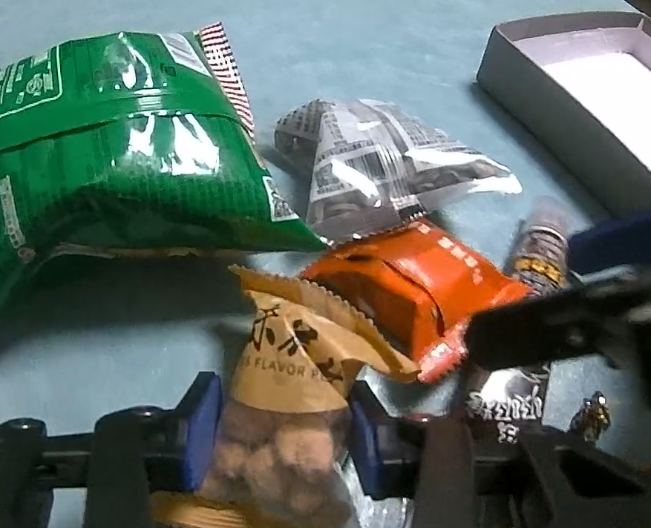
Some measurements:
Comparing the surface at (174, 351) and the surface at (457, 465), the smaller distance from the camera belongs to the surface at (457, 465).
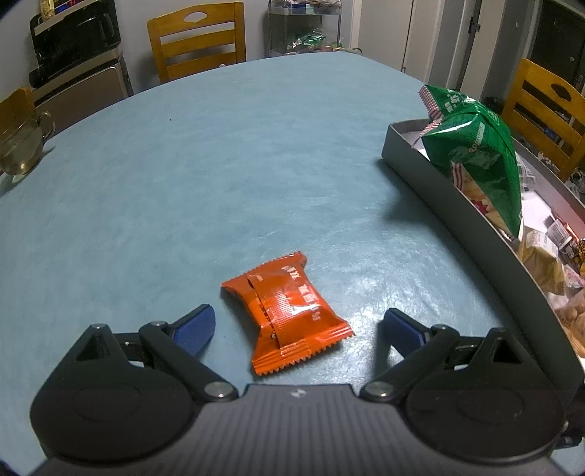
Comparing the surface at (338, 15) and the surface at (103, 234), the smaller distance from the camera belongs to the surface at (103, 234).
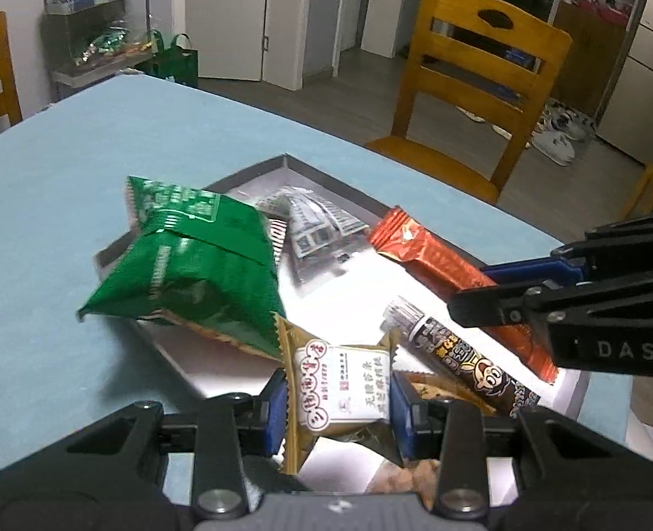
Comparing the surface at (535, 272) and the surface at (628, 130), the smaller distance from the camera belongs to the surface at (535, 272).
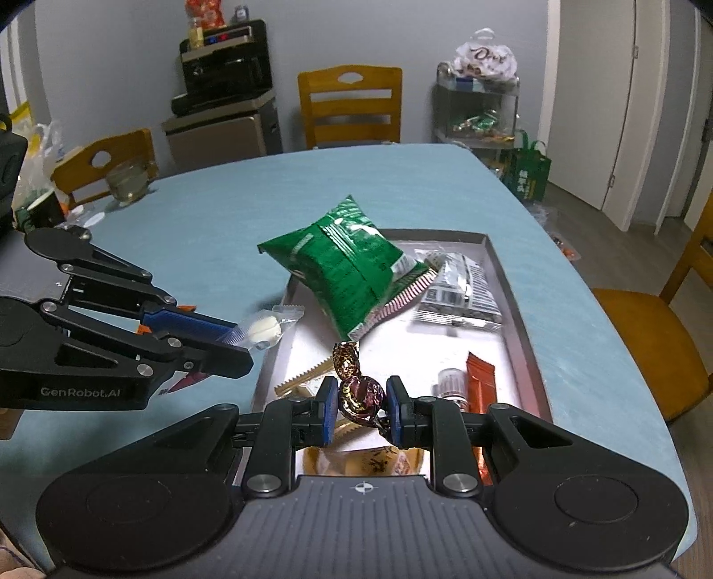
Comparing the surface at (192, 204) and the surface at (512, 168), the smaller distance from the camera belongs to the surface at (192, 204).
